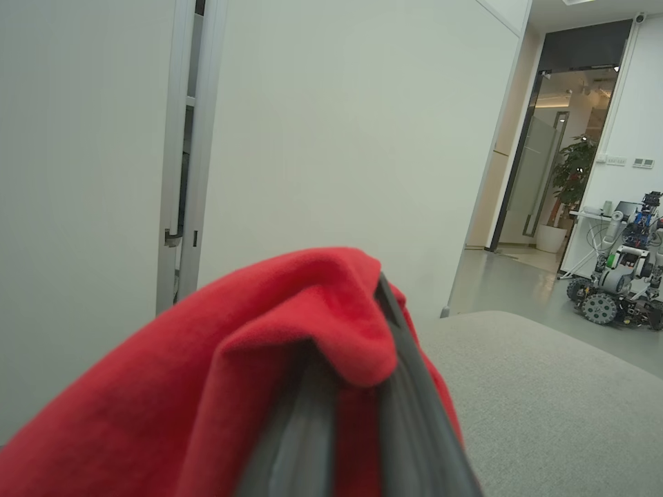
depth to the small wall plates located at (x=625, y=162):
2.738 meters
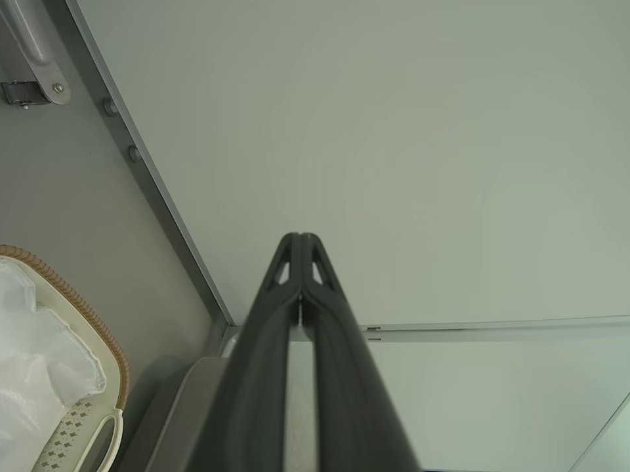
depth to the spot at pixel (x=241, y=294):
0.836 meters
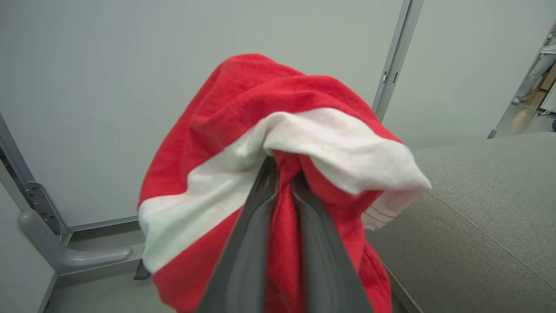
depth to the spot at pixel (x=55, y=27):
0.347 meters
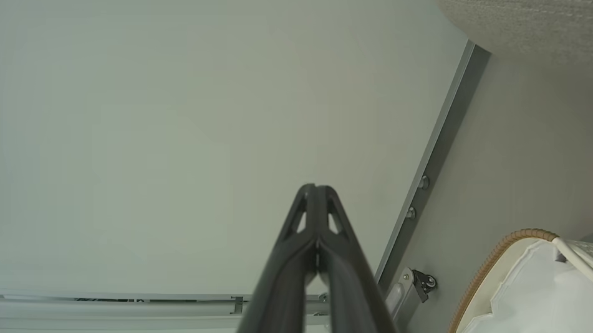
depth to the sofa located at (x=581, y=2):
0.153 meters
